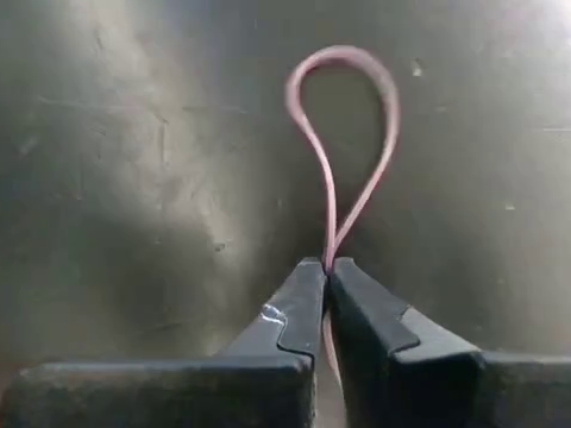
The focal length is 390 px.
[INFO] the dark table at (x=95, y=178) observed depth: 12.8 cm
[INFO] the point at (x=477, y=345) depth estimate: 12.3 cm
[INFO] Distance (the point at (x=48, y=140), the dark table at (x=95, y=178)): 2.1 cm
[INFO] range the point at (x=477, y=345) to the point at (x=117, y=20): 16.0 cm
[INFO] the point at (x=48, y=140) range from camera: 12.9 cm
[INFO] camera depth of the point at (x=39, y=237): 12.9 cm
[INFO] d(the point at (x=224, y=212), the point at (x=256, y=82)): 4.4 cm
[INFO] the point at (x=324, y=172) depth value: 12.3 cm
